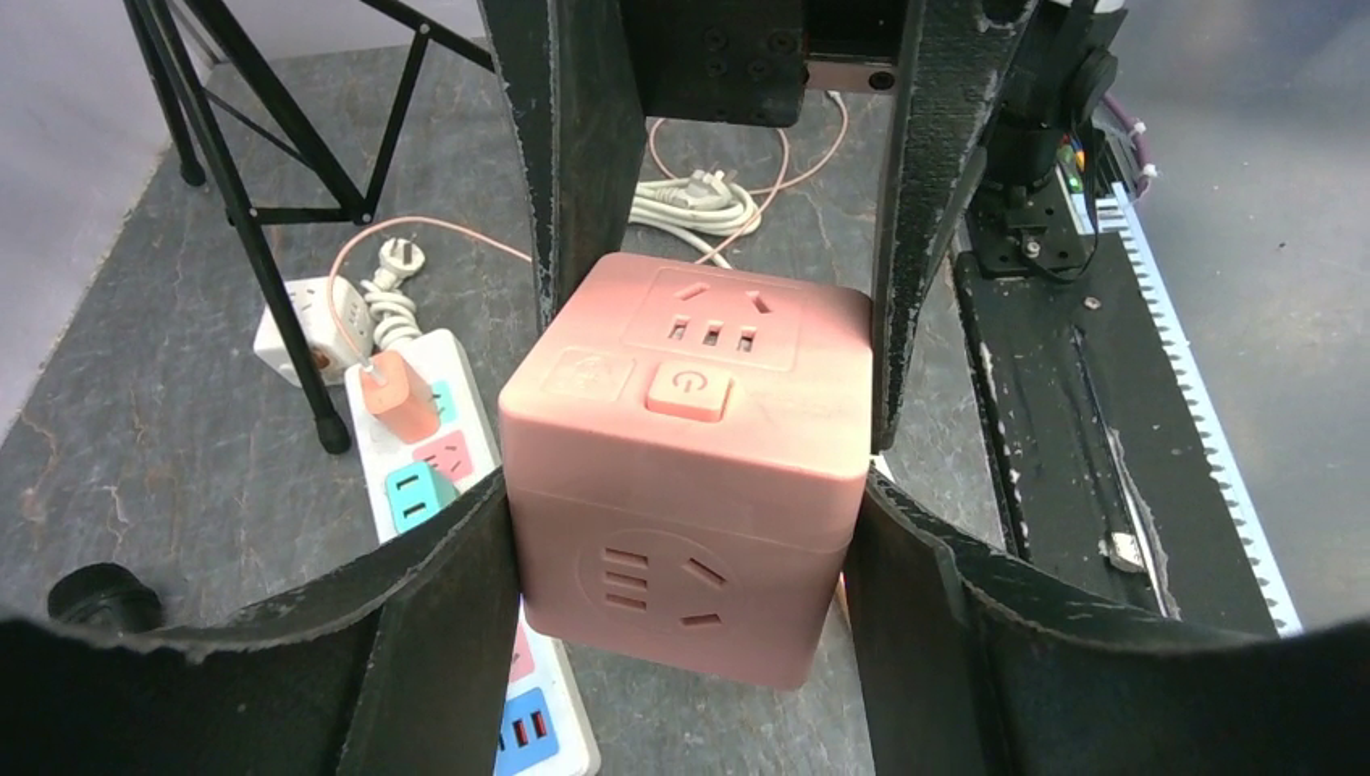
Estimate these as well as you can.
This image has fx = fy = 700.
Determine if the pink cube socket sits right or left of the white plug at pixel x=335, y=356 in the picture.
right
Is the pink cube socket less than 7cm wide?
yes
The pink cube socket is staying where it is; to get the white plug there, must it go farther from the camera or closer to it?
closer
